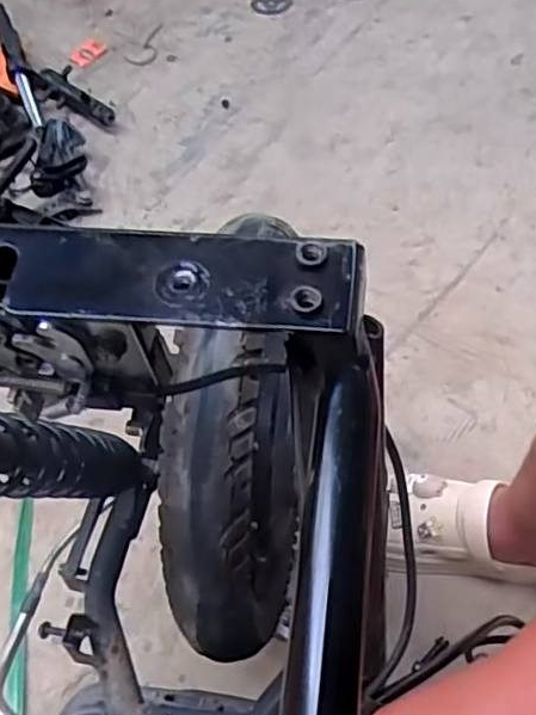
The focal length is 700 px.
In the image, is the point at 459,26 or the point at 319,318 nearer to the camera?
the point at 319,318

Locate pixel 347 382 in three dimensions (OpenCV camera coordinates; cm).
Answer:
(2.3, 0.8, 20.0)

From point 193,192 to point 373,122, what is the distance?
1.108 ft

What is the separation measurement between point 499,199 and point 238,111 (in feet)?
1.593

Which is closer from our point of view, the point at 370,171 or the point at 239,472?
the point at 239,472

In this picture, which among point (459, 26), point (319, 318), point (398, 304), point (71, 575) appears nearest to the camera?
point (319, 318)

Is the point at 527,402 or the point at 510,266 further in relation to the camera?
the point at 510,266

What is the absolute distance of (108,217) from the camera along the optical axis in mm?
1172

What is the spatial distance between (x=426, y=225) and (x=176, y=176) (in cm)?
42.8

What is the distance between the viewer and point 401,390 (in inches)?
36.68

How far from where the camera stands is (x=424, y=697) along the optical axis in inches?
9.77

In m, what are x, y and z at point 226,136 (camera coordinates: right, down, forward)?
(-0.068, -0.377, 1.263)

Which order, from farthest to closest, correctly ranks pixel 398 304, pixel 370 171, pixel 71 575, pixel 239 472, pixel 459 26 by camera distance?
pixel 459 26, pixel 370 171, pixel 398 304, pixel 71 575, pixel 239 472

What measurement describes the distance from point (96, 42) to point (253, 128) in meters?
0.428

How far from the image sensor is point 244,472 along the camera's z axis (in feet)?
1.490

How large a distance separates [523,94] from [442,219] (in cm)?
33.8

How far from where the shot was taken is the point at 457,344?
962mm

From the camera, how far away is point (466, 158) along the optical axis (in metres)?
1.188

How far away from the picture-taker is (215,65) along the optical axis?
1384 millimetres

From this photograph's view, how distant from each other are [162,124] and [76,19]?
404mm

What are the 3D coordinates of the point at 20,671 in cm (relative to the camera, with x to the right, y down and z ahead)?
(-26.3, 33.6, 73.9)

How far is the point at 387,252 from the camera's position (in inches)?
41.59

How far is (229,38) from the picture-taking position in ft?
4.653
